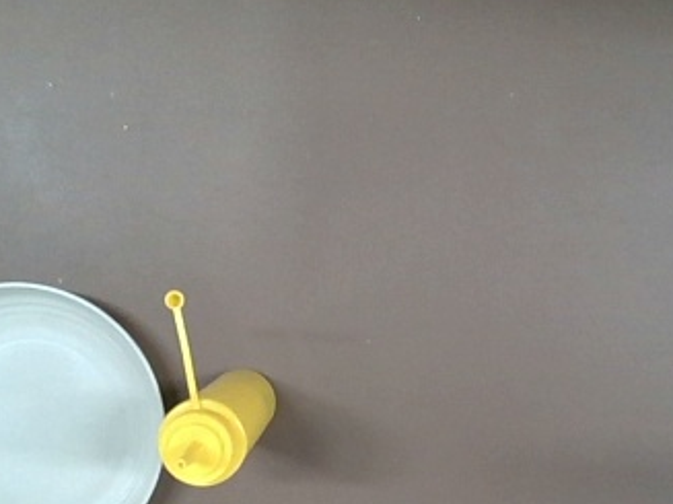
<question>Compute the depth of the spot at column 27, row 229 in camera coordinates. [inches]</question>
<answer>22.4 inches</answer>
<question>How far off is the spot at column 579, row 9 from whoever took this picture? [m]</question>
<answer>0.558 meters</answer>
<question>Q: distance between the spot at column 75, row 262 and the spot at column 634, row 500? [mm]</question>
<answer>432 millimeters</answer>
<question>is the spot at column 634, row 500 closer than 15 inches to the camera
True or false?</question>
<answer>false</answer>
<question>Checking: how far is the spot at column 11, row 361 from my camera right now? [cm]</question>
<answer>55.9 centimeters</answer>
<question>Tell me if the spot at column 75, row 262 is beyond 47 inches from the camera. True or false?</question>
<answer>false</answer>
